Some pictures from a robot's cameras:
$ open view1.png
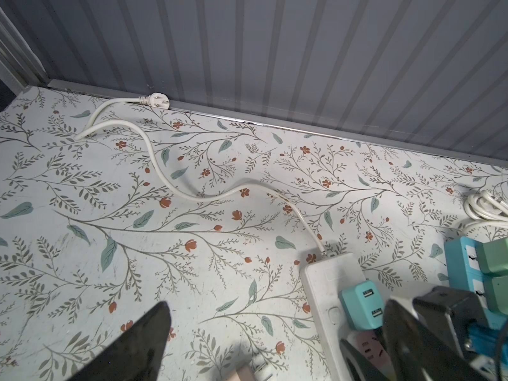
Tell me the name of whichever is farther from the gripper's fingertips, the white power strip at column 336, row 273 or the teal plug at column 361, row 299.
The white power strip

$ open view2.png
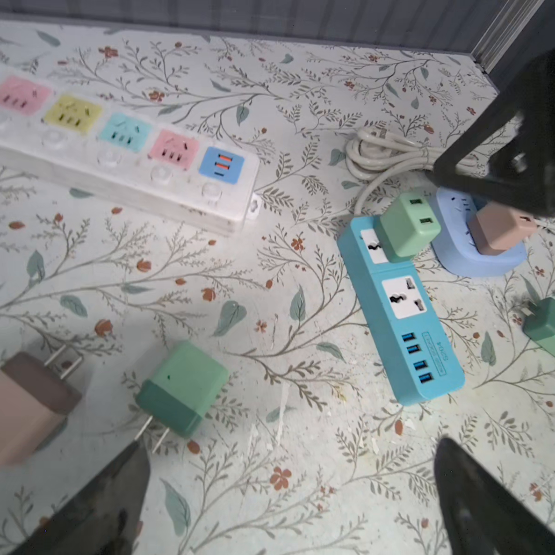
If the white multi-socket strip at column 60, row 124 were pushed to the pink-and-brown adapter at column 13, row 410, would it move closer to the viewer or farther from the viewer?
Closer

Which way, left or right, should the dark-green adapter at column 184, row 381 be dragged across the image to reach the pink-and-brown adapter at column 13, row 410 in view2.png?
Left

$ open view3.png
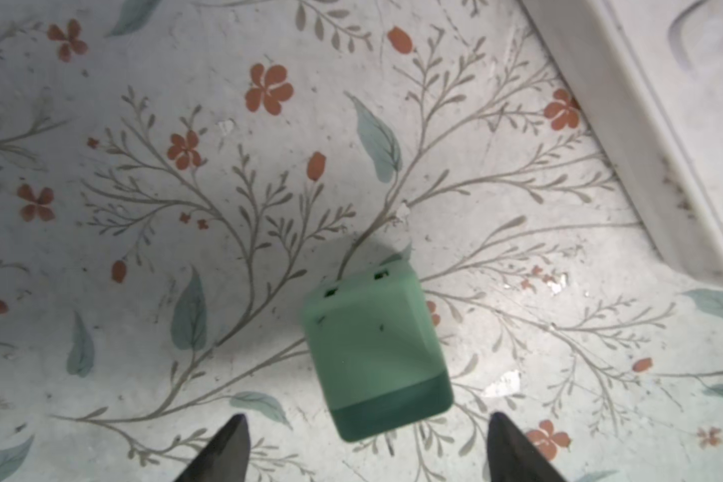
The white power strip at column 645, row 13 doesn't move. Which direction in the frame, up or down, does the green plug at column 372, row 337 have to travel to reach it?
Up

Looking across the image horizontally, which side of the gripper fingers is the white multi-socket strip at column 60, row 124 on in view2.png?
Left

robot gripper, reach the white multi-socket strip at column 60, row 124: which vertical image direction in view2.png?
Up

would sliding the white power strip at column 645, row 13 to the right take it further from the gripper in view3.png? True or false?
True

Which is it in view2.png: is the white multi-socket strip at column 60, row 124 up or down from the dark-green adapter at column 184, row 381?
Up

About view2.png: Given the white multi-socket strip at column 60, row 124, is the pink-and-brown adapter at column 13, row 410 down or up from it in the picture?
Down

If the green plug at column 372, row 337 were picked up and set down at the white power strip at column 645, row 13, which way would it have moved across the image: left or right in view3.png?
Right

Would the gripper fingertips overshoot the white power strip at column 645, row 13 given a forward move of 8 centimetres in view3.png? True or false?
True

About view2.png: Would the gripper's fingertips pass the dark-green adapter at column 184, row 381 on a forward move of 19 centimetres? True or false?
True

